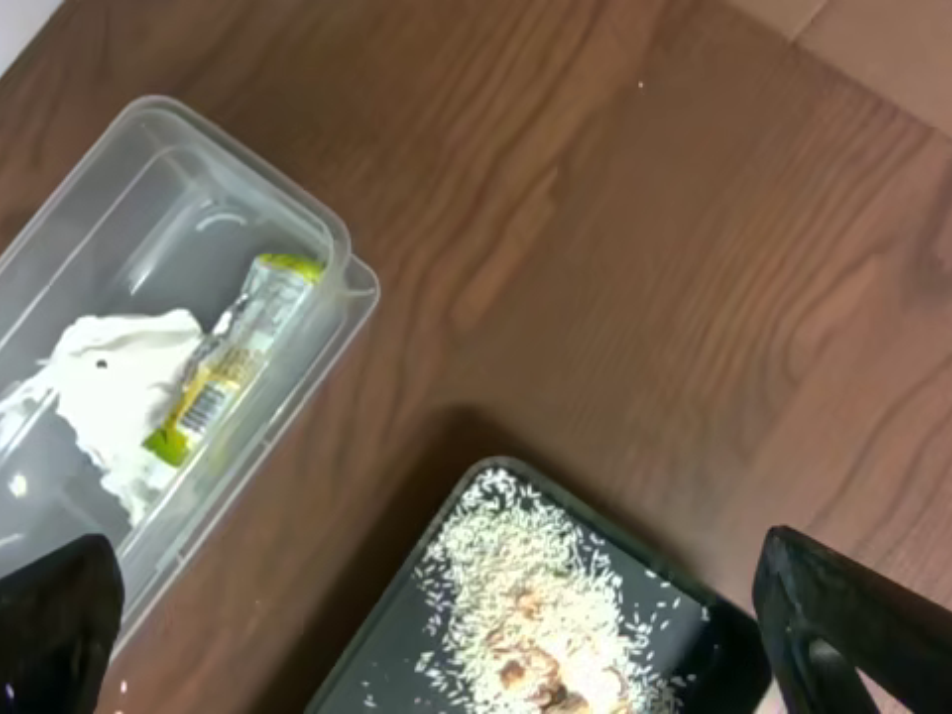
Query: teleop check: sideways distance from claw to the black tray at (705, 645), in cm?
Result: 15.8cm to the right
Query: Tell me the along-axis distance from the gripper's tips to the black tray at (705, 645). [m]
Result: 0.190m
